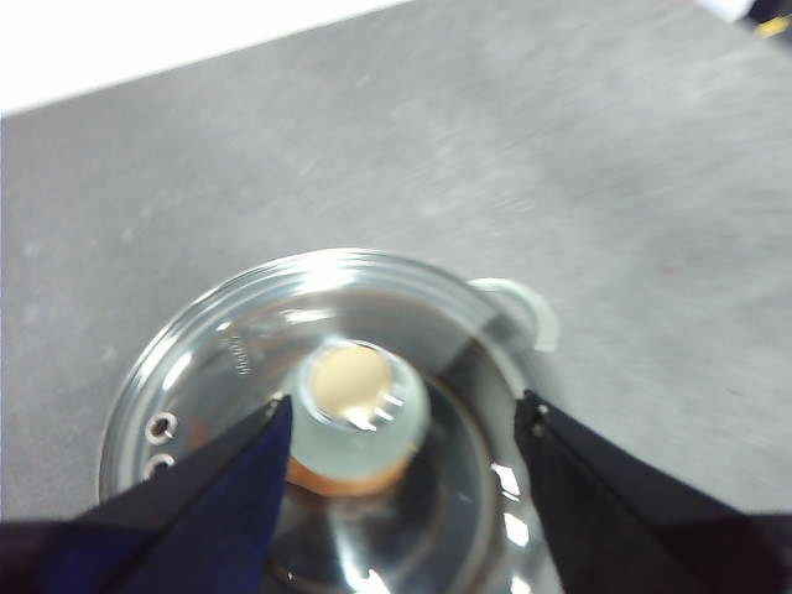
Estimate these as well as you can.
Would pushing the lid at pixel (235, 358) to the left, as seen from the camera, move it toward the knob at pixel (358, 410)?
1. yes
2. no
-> 2
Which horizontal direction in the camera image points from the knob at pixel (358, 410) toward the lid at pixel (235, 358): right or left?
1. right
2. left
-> 2
